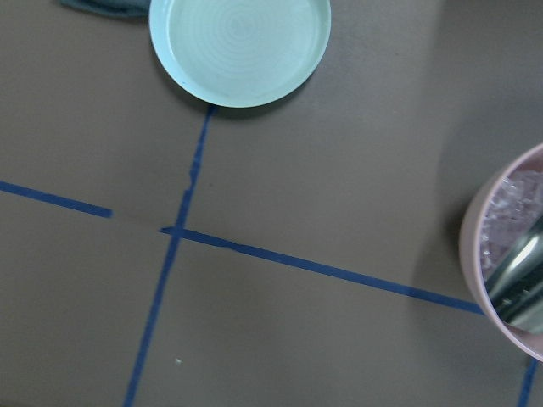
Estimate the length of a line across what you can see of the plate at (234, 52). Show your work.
Physical size ≈ 17.3 cm
Edges: (156, 53), (323, 53)
Size in the image = 323 - 156 = 167 px
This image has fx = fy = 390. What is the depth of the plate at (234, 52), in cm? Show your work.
Depth = focal length * physical size / size in the image = 390 * 17.3 / 167 = 40.4 cm
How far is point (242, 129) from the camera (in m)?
0.42
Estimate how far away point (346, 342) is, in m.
0.41
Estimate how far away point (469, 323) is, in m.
0.41
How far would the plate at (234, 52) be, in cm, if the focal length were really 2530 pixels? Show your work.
Depth = focal length * physical size / size in the image = 2530 * 17.3 / 167 = 262.1 cm
